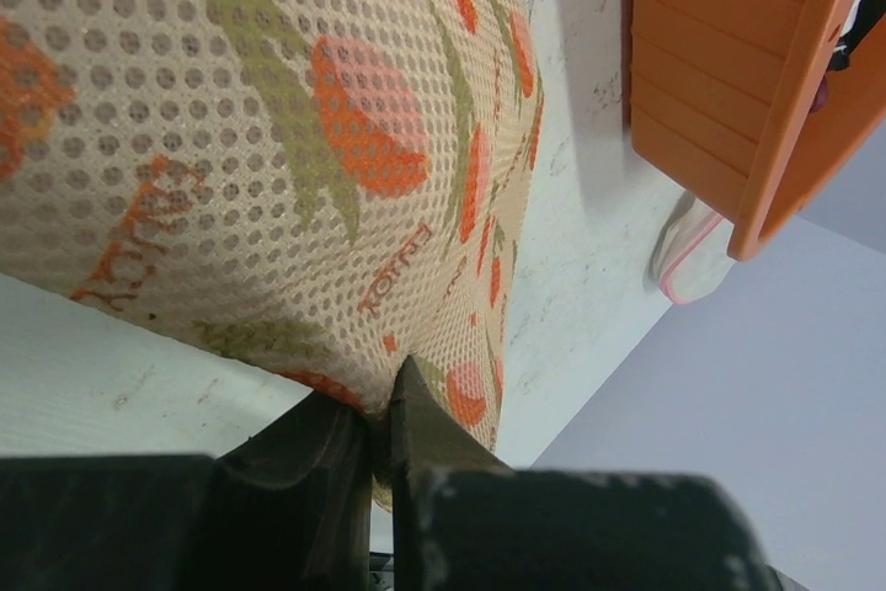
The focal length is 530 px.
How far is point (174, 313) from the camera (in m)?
0.076
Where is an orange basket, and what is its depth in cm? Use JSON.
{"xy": [730, 58], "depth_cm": 24.3}
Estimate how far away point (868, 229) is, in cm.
73.1
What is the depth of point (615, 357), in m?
0.706
